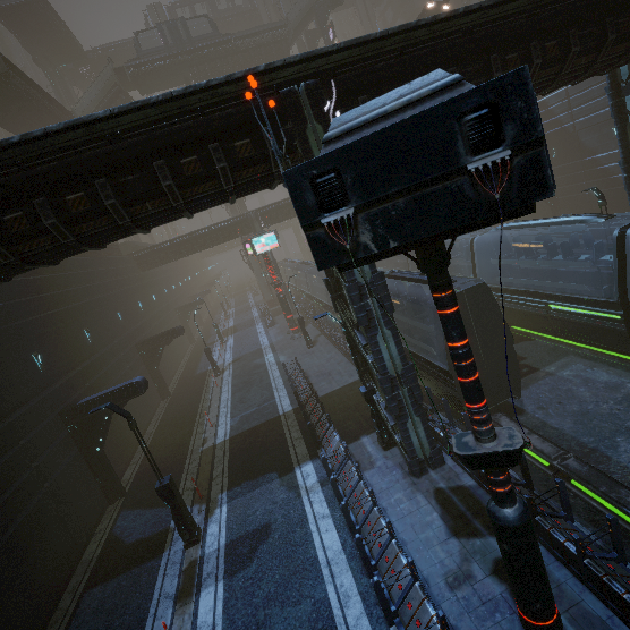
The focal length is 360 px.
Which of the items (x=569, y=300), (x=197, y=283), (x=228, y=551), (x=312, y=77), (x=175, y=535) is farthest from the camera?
(x=197, y=283)

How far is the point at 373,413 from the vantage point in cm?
1381

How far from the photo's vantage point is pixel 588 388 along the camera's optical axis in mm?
14454

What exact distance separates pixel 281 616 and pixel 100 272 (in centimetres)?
2497

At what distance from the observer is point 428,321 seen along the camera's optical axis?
1431 centimetres

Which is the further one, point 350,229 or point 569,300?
point 569,300

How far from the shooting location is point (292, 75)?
28.0ft

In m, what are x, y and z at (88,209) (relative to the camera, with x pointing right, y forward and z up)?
(-5.27, 8.42, 2.49)

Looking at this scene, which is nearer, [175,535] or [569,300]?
[175,535]

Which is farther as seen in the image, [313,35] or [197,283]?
[197,283]

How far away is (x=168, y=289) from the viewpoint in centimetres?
4690

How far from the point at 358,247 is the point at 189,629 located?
36.8 ft

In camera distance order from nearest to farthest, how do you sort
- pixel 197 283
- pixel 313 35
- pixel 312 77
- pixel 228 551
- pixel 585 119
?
pixel 312 77, pixel 228 551, pixel 585 119, pixel 313 35, pixel 197 283

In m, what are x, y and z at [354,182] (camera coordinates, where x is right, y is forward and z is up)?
(0.44, 3.95, 1.47)

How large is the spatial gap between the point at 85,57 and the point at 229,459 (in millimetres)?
59500

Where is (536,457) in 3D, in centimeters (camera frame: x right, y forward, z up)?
(724, 1200, -461)

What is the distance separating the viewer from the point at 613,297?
47.2ft

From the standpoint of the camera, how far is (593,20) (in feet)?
33.4

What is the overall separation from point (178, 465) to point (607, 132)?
37594mm

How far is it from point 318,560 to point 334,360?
13.9 meters

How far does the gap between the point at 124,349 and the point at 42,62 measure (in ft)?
155

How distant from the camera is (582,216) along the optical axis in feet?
47.0

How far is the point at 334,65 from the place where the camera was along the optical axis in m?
8.82
